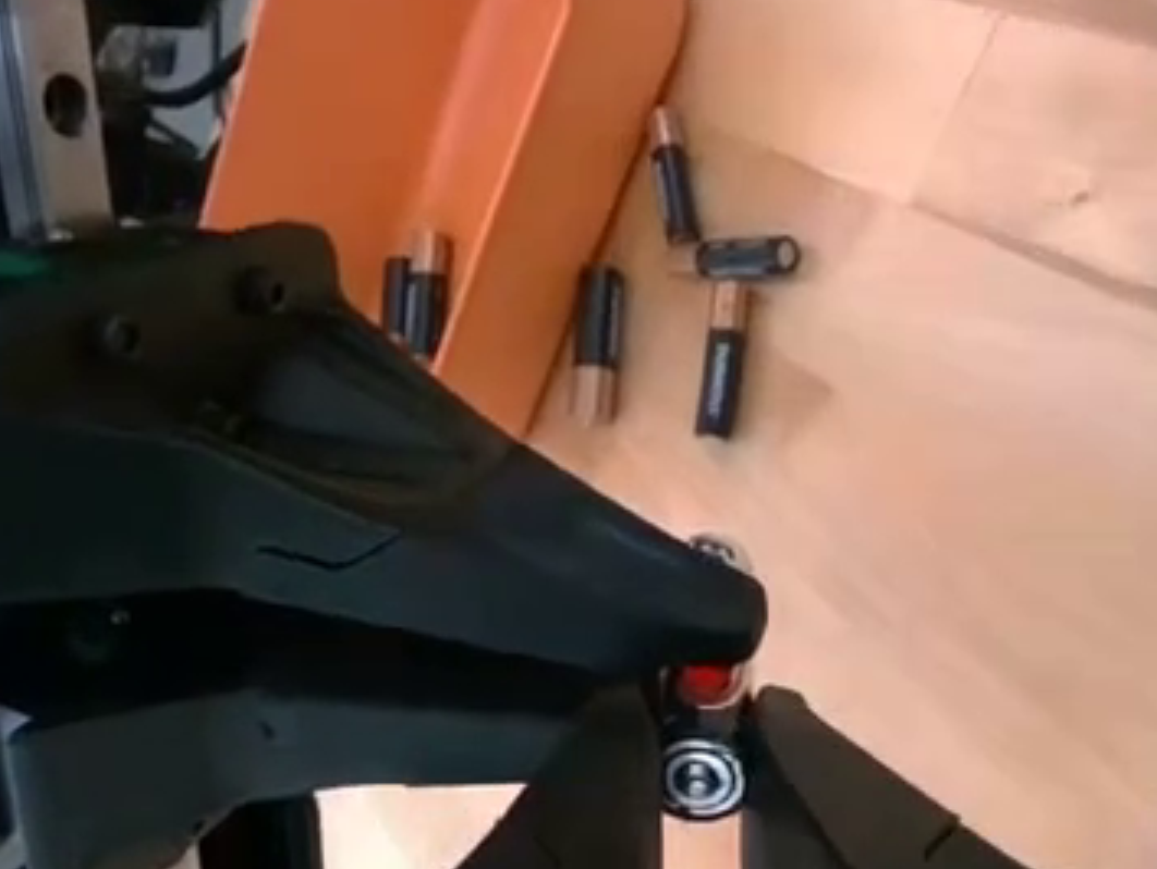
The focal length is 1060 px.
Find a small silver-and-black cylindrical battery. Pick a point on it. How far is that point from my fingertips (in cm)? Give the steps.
Where the fingertips would meet: pixel (718, 732), depth ~ 11.0 cm
Small silver-and-black cylindrical battery: pixel (730, 295), depth ~ 28.7 cm
Ahead = object depth - fingertip depth = 28.7 - 11.0 = 17.7 cm
Right of the fingertips ~ 2.0 cm
Down from the fingertips ~ -8.7 cm
Distance = sqrt(ahead**2 + right**2 + down**2) = sqrt(17.7**2 + 2.0**2 + (-8.7)**2) = 19.8 cm
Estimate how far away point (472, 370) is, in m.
0.320
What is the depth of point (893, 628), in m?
0.248
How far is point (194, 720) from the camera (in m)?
0.116
